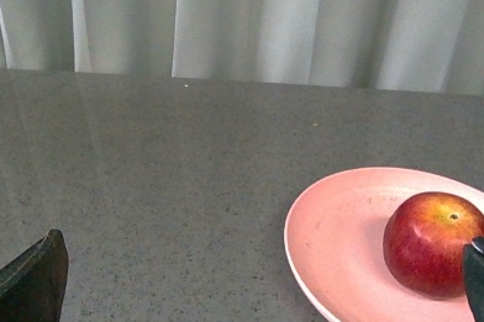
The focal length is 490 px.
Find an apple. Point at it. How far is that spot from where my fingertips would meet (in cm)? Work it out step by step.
Where the fingertips would meet: pixel (258, 251), depth: about 10.2 cm
Apple: pixel (432, 242), depth: about 35.7 cm
Ahead = object depth - fingertip depth = 35.7 - 10.2 = 25.5 cm
Right of the fingertips: about 14.9 cm
Down from the fingertips: about 4.8 cm
Distance = sqrt(ahead^2 + right^2 + down^2) = sqrt(25.5^2 + 14.9^2 + 4.8^2) = 29.9 cm
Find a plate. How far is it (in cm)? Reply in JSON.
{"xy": [340, 253], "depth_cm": 42.5}
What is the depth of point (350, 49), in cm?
69.4
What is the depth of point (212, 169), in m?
0.542
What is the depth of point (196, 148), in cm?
58.0
